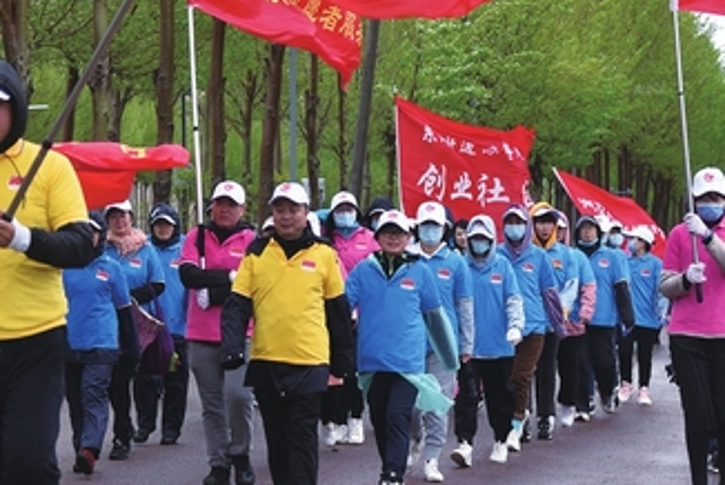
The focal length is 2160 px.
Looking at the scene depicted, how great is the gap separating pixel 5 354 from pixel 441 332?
6.40 m

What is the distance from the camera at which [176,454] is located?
15852mm

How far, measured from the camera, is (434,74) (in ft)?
143

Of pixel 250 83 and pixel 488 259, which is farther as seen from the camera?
pixel 250 83

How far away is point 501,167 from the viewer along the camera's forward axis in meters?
23.1

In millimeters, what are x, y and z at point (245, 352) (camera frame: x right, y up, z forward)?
(-695, -656, 12883)

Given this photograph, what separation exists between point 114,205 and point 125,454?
179 centimetres

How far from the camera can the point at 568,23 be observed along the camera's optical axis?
47.0 m

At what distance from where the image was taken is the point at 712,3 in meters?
14.2

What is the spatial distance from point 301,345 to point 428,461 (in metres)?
2.68

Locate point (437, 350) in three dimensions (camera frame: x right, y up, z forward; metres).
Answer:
(0.47, -0.68, 13.81)

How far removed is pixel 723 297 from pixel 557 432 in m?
6.46

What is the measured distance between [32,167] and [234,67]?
108 feet

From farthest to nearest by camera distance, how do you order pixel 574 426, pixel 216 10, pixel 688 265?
pixel 574 426 > pixel 216 10 > pixel 688 265

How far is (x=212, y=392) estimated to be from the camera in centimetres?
1418

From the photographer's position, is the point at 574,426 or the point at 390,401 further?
the point at 574,426

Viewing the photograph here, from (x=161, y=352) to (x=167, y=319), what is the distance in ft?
1.13

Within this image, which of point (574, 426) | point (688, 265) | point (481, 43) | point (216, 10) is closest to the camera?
point (688, 265)

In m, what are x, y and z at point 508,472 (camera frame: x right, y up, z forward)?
(1.01, -1.61, 15.29)

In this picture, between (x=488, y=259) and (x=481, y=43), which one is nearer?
(x=488, y=259)

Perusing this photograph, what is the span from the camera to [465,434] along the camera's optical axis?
634 inches

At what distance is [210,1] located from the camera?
606 inches

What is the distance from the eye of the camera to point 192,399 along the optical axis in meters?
22.8
